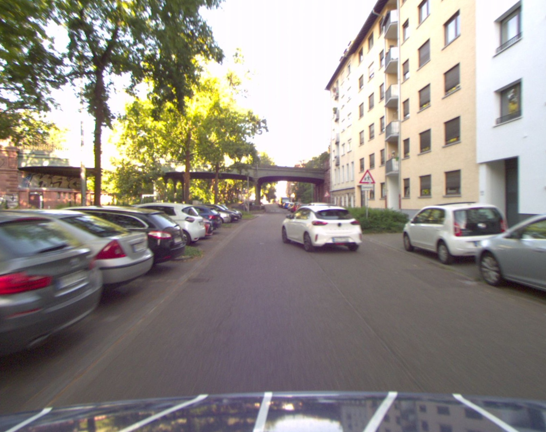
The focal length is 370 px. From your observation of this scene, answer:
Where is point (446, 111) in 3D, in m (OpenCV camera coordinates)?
(9.43, -5.68, 19.92)

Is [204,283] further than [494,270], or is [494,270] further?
[204,283]

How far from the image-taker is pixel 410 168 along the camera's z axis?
24856mm

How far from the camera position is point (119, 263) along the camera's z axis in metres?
5.50

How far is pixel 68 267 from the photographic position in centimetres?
378

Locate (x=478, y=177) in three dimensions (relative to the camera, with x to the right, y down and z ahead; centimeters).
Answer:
(958, -179, 1718)

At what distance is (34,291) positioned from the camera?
10.7 ft

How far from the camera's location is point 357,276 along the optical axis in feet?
27.7

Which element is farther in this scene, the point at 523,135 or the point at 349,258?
the point at 523,135

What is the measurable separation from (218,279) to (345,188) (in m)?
36.3

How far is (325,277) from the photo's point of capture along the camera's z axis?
8.16m

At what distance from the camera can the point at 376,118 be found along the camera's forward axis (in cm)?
3186

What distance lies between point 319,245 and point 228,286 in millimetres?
3836

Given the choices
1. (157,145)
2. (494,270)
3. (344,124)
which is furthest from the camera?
(344,124)

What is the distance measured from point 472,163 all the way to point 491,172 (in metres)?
1.30

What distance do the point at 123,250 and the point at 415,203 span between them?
22.0 meters

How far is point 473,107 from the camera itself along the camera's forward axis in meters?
17.4

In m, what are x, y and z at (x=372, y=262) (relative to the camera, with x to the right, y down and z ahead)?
(2.80, 1.29, 10.38)

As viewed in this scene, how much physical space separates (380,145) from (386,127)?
8.34ft

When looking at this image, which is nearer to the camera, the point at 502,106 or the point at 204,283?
the point at 204,283

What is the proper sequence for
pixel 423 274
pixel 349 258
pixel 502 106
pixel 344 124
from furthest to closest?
pixel 344 124 → pixel 502 106 → pixel 349 258 → pixel 423 274

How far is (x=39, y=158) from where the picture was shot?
34500 millimetres

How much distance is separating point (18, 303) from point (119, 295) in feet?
7.58
